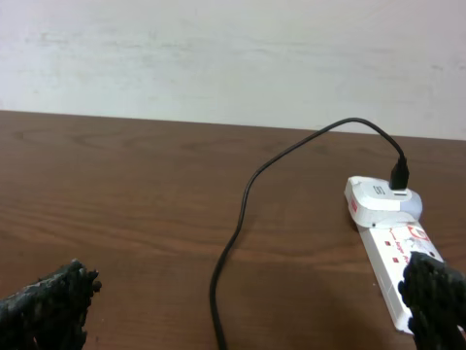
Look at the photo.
By how much should the gripper move forward to bring its tips level with the socket at <396, 258>, in centimeters? Answer: 16.5
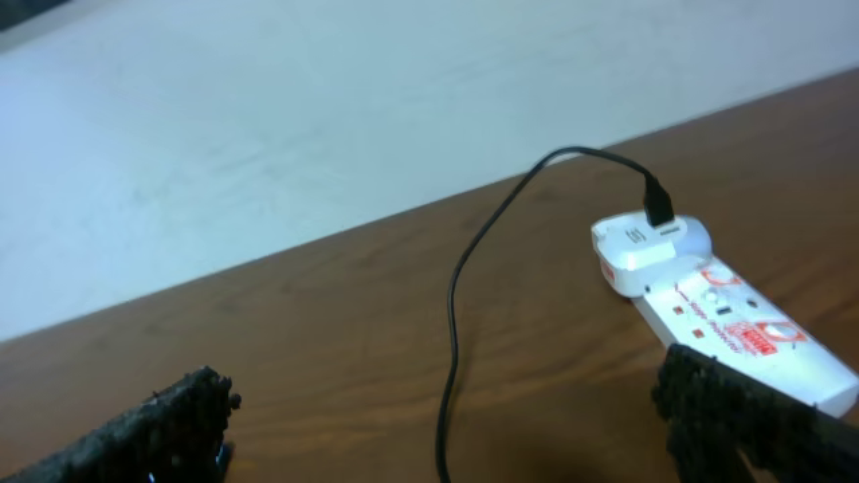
By how much should the gripper move forward to bring its tips level with the socket at <732, 319>, in centimeters? Answer: 14.6
